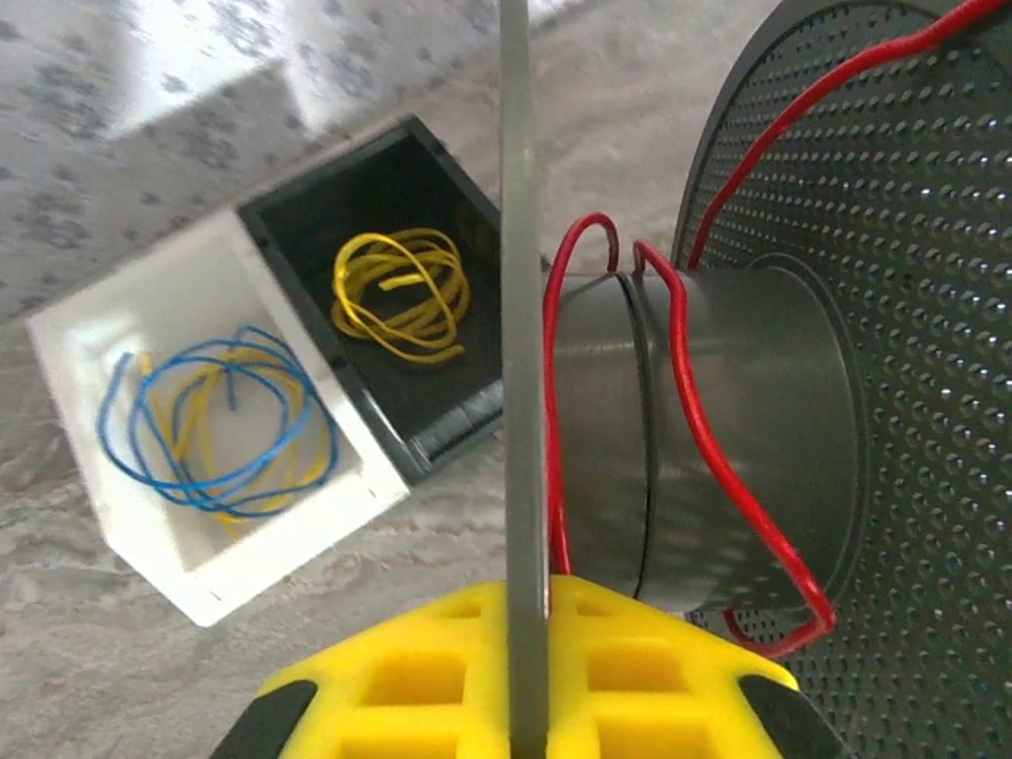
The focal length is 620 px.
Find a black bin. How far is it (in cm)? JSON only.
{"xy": [399, 182], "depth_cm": 39.1}
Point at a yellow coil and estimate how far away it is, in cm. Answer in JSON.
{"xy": [413, 256], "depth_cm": 38.1}
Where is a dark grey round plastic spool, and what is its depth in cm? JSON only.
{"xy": [887, 188], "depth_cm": 10.2}
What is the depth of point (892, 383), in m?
0.10
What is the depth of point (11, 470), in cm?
37.6
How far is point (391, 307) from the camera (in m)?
0.40
